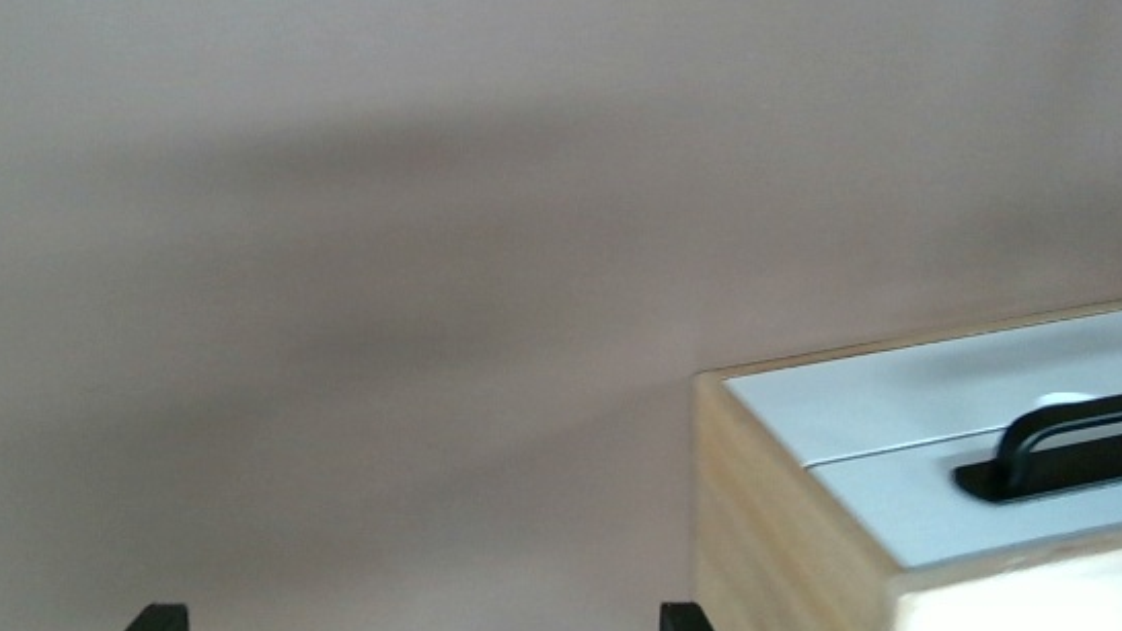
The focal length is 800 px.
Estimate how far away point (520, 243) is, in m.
0.44
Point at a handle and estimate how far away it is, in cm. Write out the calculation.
Pixel: (1020, 473)
Opposite edges: (1035, 411), (1052, 489)
Apparent span = √((1052 - 1035)² + (489 - 411)²) = 80 px
Physical span ≈ 3.7 cm
Distance = focal length × physical span / apparent span = 800 × 3.7 / 80 = 37.0 cm
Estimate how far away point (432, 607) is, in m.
0.53
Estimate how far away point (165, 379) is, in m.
0.44
